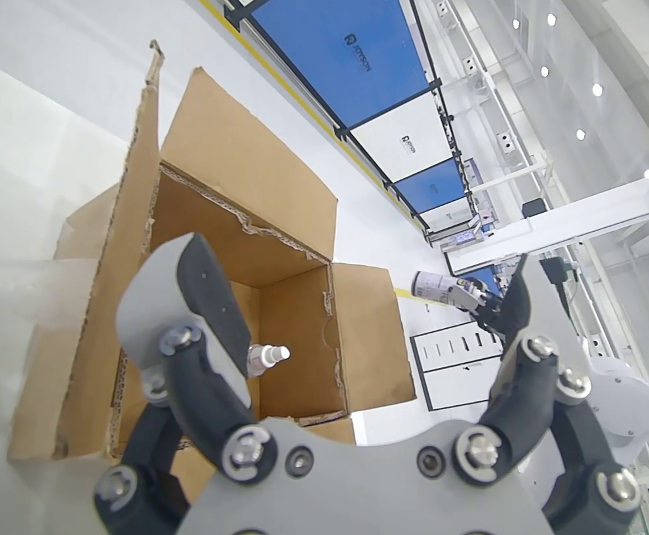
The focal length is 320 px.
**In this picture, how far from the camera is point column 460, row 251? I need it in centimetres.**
542.1

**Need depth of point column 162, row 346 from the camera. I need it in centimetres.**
8.4

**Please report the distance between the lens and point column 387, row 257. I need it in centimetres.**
318.7

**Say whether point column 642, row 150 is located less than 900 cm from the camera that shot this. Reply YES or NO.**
YES.

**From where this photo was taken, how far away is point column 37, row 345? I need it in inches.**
12.5

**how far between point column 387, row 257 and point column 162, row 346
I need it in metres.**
3.181

